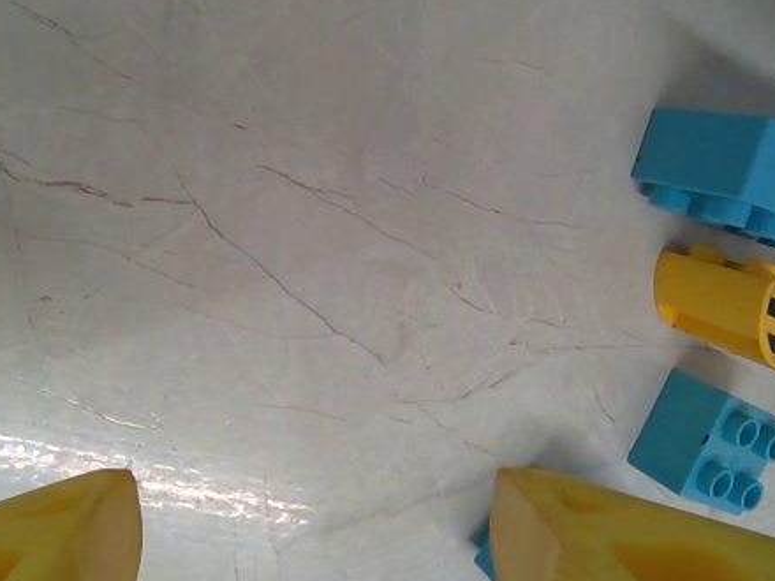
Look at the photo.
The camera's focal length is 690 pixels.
**To push the striped yellow lego at column 768, row 319 aside, should the gripper travel along the right or left part of the frame?**
right

**Taking image rows numbered from the top, is the row of the striped yellow lego at column 768, row 319 minus the row of the small blue lego at column 707, row 437 negative or positive?**
negative

